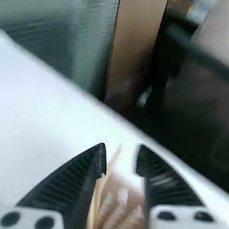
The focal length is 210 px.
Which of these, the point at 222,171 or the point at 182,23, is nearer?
the point at 222,171

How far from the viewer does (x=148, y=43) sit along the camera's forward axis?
1310 mm

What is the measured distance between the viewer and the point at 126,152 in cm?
42.0

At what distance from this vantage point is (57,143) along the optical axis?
1.318 feet

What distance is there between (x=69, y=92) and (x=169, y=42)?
0.834ft

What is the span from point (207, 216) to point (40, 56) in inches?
36.43

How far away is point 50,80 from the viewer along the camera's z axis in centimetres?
51.9

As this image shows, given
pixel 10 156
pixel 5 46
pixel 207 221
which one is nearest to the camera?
pixel 207 221

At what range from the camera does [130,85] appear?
1.433 meters

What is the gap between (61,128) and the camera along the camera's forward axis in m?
0.428

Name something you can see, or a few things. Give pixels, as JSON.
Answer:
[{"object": "basket", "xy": [119, 209]}]

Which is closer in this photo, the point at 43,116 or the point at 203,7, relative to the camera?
the point at 43,116

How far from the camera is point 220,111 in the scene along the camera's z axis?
0.532m

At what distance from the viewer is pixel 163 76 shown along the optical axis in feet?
1.909

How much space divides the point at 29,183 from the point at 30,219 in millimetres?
293

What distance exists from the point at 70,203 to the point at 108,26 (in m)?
1.137

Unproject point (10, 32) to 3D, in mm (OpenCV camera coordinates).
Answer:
(-357, -282, 745)

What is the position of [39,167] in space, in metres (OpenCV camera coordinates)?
(-0.124, 0.088, 0.360)
